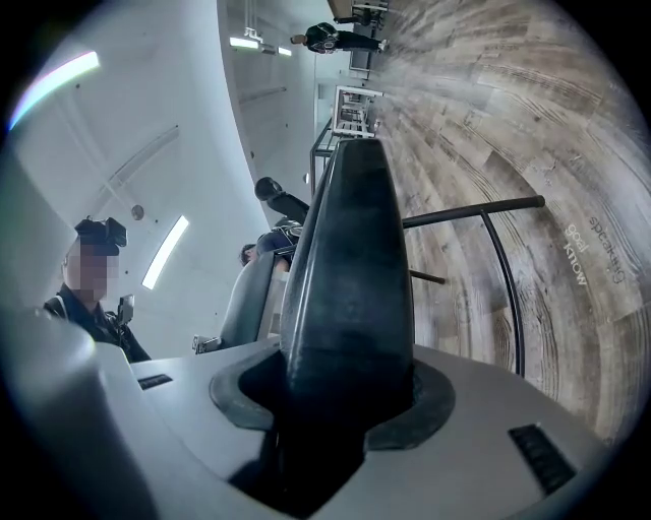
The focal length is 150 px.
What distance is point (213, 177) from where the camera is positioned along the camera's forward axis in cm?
249.2

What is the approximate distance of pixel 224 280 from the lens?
4.165 meters

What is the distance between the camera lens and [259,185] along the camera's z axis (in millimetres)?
1038

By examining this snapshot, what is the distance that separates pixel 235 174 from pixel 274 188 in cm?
224.9

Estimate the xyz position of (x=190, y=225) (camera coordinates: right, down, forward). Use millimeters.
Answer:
(-3101, -735, 2700)

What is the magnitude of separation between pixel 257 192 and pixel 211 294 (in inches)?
160.56

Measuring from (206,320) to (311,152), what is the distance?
4.798 metres

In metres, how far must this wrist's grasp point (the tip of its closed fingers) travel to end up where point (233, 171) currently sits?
3.402

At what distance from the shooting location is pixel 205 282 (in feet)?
11.180

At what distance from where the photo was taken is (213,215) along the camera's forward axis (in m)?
3.341

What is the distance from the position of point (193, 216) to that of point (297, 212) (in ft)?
10.765

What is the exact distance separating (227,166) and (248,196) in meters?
0.776

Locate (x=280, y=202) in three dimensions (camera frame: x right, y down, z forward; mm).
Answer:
(-375, -428, 1099)

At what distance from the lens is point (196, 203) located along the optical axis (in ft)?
8.862

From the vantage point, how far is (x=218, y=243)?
3724 millimetres

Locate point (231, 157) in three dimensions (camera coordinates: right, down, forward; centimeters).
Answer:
(-174.6, -179.9, 216.5)

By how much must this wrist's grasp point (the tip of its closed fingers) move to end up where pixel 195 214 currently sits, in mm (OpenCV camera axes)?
(-3024, -1052, 2652)

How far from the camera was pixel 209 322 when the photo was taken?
11.490ft

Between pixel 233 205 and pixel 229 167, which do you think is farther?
pixel 233 205

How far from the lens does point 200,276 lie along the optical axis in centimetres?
322.4

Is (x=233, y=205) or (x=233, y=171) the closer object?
(x=233, y=171)

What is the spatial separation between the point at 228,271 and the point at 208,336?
6.699ft
